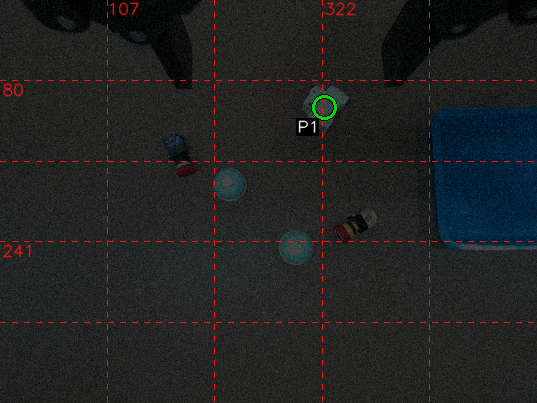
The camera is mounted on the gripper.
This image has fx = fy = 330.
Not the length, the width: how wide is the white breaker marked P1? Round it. ~6 centimetres
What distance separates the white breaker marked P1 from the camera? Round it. ~60 centimetres
